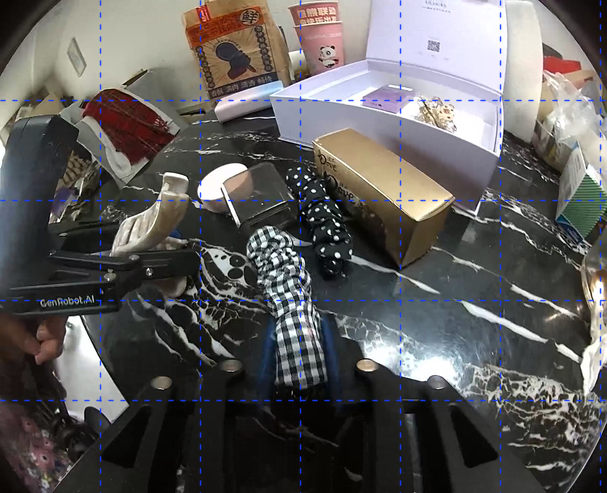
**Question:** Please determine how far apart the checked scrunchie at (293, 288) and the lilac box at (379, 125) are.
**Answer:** 143 millimetres

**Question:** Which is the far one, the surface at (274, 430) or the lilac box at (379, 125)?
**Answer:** The lilac box at (379, 125)

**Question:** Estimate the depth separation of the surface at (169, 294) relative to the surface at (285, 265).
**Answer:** 34 millimetres

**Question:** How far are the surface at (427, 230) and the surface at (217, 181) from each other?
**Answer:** 175 millimetres

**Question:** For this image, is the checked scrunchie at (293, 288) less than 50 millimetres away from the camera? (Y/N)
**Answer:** N

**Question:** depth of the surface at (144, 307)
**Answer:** 166 millimetres

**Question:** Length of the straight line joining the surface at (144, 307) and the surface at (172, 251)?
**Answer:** 73 millimetres

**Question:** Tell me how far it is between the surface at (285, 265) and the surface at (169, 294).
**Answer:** 102 millimetres

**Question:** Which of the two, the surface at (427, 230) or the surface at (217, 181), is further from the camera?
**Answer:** The surface at (217, 181)

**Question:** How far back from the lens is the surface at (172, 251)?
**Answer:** 138 millimetres

